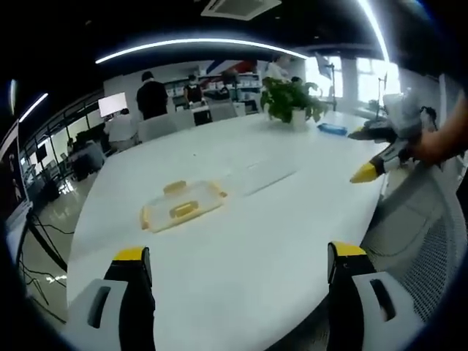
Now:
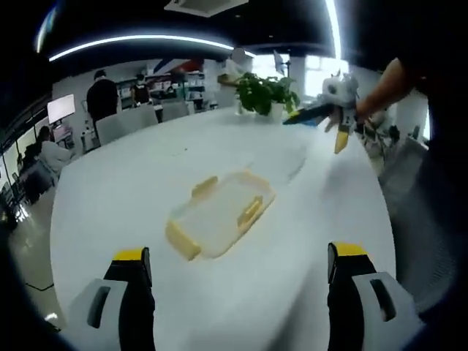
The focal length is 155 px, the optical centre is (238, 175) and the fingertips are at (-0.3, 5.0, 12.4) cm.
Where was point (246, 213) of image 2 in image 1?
[175, 210]
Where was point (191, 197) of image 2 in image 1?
[164, 193]
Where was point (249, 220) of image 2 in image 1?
[182, 216]
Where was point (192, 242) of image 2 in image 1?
[145, 220]
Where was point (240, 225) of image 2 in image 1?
[173, 217]
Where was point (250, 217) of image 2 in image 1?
[182, 214]
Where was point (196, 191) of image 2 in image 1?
[167, 190]
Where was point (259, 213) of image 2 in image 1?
[196, 214]
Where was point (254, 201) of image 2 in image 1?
[187, 203]
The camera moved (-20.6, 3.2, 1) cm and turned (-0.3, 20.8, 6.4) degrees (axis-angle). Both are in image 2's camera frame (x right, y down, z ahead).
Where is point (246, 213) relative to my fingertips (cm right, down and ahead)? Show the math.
Same point in image 1: (175, 210)
Lens distortion: small
Corrected for the turn = (175, 210) rotated by (0.3, -20.8, -6.4) degrees = (100, 230)
Disparity in x = 100 - 246 = -146 px
Pixels from centre = 100 - 238 = -138 px
Depth = (focal length * move right - pixels from centre * move ahead) / disparity = (155 * (-20.6) - (-138) * 1) / (-146) = (-3193 - (-138)) / (-146) = -3055 / (-146) = 20.9 cm
Right of the camera: about 1.0 cm
Down from the camera: about 5.3 cm
Offset = (right, down, depth) - fingertips = (1.0, 5.3, 20.9) - (-0.3, 5.0, 12.4) = (1.3, 0.3, 8.5) cm
Between the fingers? no
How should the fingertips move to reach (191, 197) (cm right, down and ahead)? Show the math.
Same point in image 1: (164, 193)
Lens distortion: too large to triangulate
Depth: about 24.5 cm
Right of the camera: about -7.7 cm
Down from the camera: about 3.6 cm
Offset = (right, down, depth) - fingertips = (-7.7, 3.6, 24.5) - (-0.3, 5.0, 12.4) = (-7.4, -1.4, 12.1) cm
Between the fingers? no
